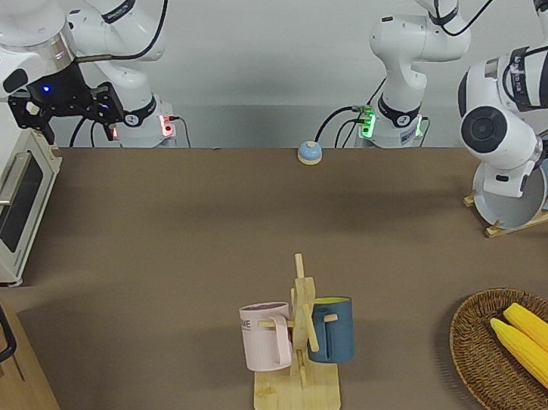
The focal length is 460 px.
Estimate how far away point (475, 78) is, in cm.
76.4
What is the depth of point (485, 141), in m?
0.721
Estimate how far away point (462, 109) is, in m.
0.792
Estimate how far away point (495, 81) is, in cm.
74.2
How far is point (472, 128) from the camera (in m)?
0.733
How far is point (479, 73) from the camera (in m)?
0.762
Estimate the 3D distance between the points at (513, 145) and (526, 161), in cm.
9.7
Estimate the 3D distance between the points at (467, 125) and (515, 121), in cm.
7.0
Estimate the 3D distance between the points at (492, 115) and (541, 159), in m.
0.223
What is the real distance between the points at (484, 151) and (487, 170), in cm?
14.0
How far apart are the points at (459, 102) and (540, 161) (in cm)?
20.8
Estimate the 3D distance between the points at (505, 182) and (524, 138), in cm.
11.1
